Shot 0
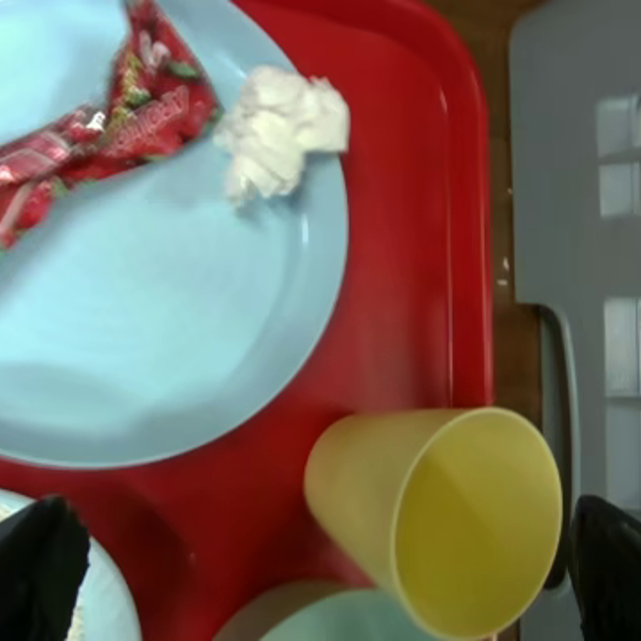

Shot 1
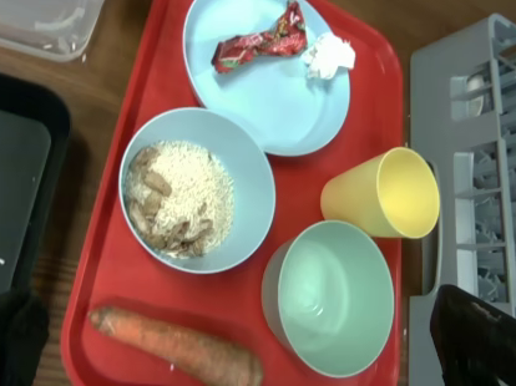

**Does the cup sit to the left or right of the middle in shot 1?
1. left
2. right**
2

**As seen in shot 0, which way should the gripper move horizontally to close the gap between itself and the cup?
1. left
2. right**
2

